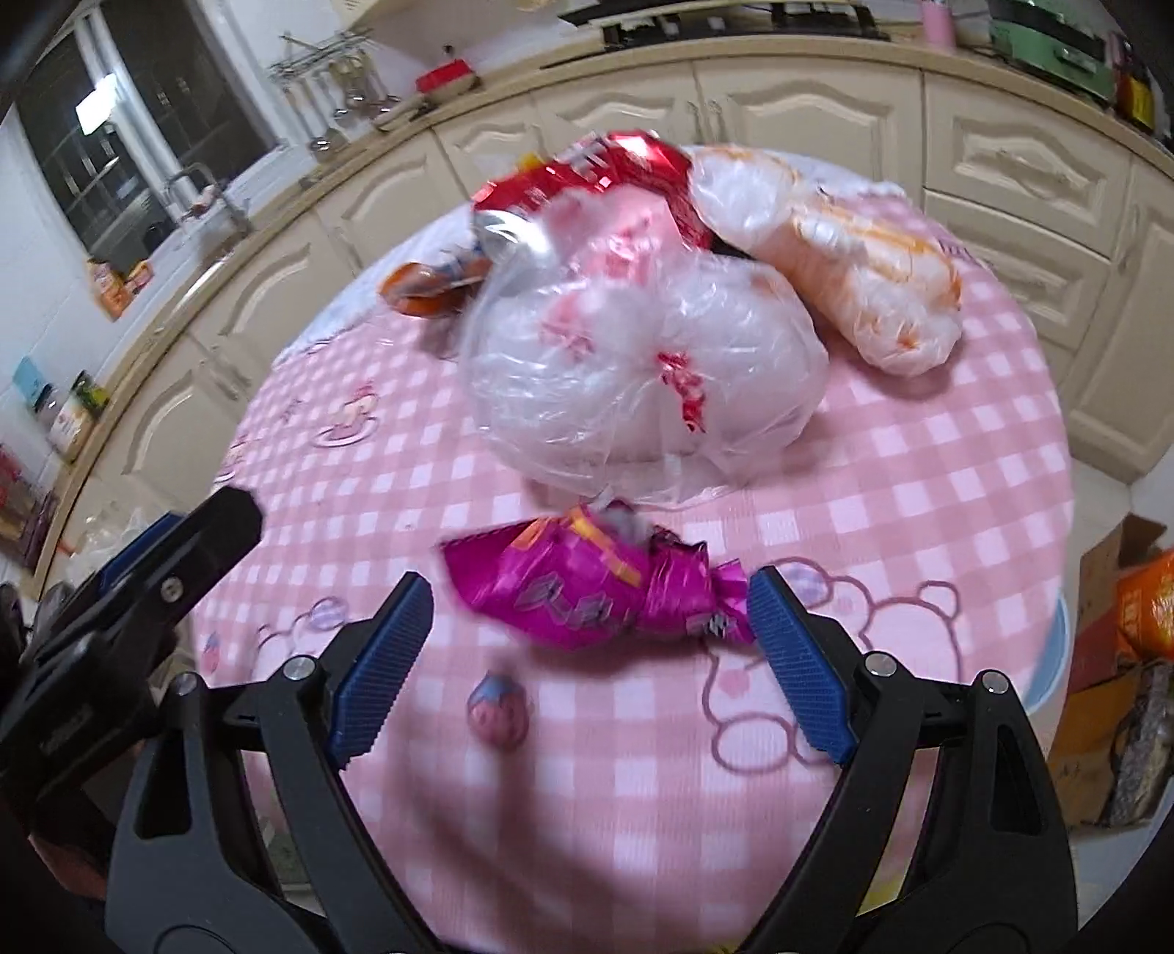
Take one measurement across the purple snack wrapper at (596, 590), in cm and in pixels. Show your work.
Physical size ≈ 3.4 cm
Endpoints: (593, 513), (598, 642)
Size in pixels = √((598 − 593)² + (642 − 513)²) = 129 px
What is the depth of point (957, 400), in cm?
13.2
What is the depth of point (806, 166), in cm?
26.8
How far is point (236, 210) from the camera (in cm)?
95.1
